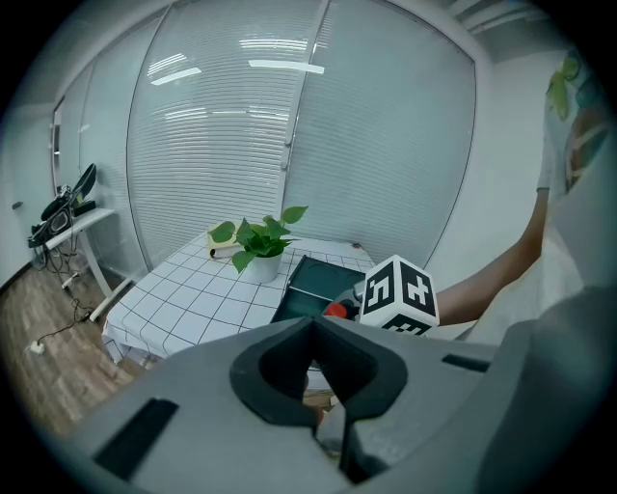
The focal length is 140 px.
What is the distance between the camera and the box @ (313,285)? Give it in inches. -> ~13.2 inches
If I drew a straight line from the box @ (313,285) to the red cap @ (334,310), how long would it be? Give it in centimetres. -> ~12.2 centimetres
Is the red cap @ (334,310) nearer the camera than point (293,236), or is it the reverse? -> the red cap @ (334,310)
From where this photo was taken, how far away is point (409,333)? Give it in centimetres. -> ~12.2 centimetres
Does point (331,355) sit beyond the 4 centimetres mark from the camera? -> yep
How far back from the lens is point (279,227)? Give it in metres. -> ~0.331 metres
